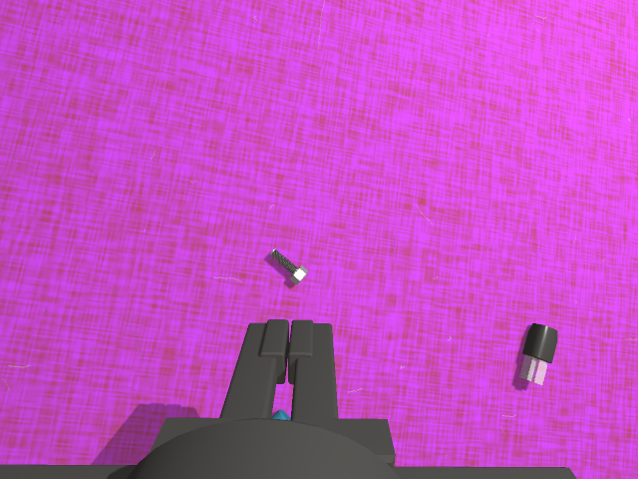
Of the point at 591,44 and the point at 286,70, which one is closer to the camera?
the point at 286,70

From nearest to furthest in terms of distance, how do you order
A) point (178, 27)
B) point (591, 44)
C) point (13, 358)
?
point (13, 358) → point (178, 27) → point (591, 44)

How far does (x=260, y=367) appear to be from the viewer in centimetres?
10.2

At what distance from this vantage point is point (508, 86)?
256mm

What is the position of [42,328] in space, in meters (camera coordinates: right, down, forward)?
(-0.146, 0.047, 0.188)

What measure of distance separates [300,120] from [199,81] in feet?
0.213

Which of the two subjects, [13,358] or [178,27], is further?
[178,27]

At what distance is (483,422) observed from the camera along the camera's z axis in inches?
8.95

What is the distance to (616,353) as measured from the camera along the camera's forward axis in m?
0.250

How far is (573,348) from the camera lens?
0.802 feet

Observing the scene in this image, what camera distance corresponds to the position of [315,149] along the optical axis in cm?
22.5

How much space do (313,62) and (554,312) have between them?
0.235m

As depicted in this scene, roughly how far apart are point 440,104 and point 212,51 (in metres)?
0.153

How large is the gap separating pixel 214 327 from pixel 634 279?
0.296m

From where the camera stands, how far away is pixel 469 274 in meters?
0.236

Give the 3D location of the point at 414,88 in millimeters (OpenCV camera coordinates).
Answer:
(65, -103, 242)

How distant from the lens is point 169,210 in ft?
0.674
